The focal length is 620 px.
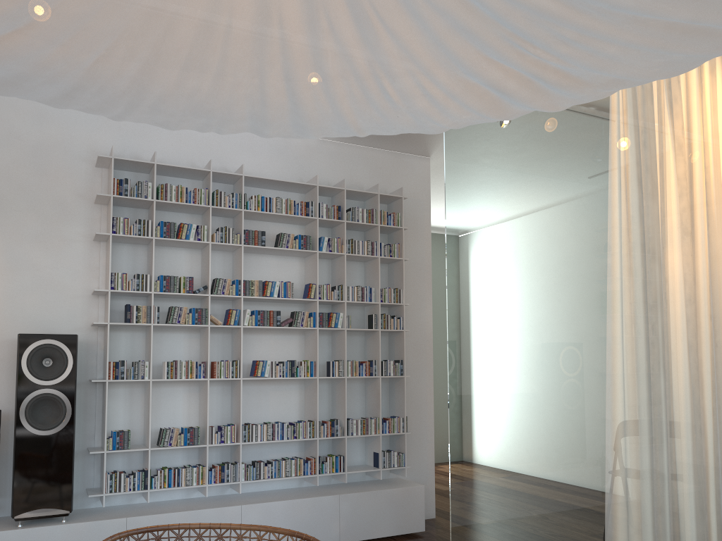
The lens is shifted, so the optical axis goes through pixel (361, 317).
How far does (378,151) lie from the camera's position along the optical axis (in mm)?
4720

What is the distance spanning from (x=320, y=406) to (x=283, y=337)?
21.7 inches

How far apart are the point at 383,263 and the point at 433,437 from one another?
1.38 m

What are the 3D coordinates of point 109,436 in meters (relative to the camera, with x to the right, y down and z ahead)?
(-1.50, 0.71, 3.73)

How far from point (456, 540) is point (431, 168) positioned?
3.68 metres

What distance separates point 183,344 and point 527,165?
273 cm

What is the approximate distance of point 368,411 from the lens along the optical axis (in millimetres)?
4465

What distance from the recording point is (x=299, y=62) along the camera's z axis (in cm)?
62

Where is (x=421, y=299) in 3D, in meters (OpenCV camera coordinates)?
(0.46, -0.14, 4.80)

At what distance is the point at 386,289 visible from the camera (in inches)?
174

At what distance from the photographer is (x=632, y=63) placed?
25.6 inches

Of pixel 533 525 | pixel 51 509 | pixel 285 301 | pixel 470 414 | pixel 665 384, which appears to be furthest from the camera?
pixel 285 301

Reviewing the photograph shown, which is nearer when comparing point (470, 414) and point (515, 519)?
point (515, 519)

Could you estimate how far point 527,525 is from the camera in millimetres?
1813

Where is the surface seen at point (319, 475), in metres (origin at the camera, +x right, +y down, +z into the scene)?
(-0.27, 1.04, 4.07)

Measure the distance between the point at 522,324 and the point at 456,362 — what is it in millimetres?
357

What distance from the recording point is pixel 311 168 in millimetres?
4454

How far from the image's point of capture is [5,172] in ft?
11.7

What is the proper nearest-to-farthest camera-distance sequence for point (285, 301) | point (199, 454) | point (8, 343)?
point (8, 343), point (199, 454), point (285, 301)

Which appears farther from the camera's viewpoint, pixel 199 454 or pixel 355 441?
pixel 355 441

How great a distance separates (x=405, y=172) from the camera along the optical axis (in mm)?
4812

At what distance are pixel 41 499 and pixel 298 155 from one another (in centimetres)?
269

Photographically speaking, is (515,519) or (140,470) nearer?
(515,519)
